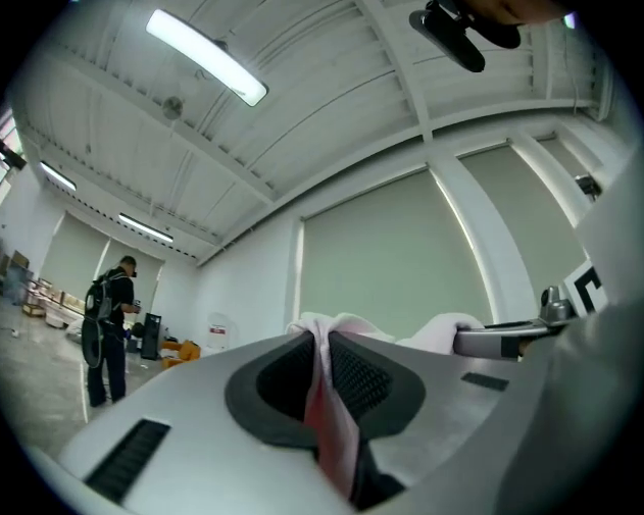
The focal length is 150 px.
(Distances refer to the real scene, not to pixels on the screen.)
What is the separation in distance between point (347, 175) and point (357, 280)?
1.127 metres

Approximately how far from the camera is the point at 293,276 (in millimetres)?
1594

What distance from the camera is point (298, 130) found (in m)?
1.266

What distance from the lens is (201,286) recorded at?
335.3 cm

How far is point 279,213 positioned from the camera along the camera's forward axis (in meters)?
2.116

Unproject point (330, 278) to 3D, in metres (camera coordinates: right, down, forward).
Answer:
(0.075, 0.197, 1.404)

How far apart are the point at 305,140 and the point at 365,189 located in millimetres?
816

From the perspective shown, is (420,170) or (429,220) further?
(420,170)

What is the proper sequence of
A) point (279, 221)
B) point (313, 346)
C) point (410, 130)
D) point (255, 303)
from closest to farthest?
point (313, 346) < point (410, 130) < point (255, 303) < point (279, 221)

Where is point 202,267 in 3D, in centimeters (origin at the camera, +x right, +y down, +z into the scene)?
(-352.9, 30.2, 390.6)

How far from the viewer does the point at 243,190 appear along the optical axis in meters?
1.920

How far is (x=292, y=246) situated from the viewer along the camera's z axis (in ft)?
5.607

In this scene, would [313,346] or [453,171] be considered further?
[453,171]

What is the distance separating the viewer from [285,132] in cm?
127.9

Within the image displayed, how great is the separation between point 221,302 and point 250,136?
7.918 feet

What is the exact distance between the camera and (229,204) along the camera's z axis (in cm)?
215.1

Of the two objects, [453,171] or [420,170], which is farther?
[420,170]

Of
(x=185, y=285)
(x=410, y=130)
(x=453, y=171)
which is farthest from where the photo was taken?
(x=185, y=285)

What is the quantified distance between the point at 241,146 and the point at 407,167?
1.760m

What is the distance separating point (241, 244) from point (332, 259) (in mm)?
1873

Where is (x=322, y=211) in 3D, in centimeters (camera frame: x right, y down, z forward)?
(0.0, -56.1, 184.0)

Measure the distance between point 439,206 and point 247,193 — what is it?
89.30 inches

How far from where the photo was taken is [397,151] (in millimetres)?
1277
